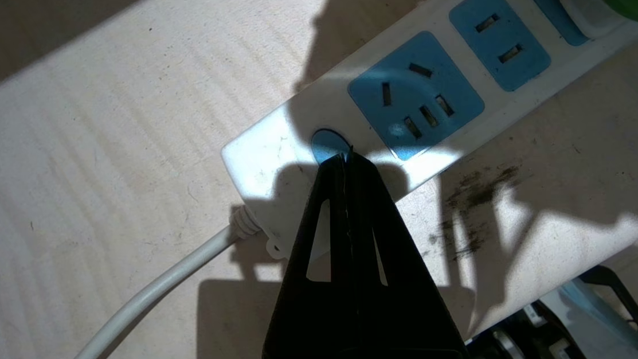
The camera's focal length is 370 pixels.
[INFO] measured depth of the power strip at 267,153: 146 millimeters
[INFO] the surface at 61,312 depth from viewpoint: 196 millimeters
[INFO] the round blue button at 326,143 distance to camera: 145 millimeters
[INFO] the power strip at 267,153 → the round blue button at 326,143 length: 23 millimeters
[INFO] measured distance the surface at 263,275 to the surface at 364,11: 141 millimeters
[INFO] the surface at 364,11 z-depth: 193 millimeters
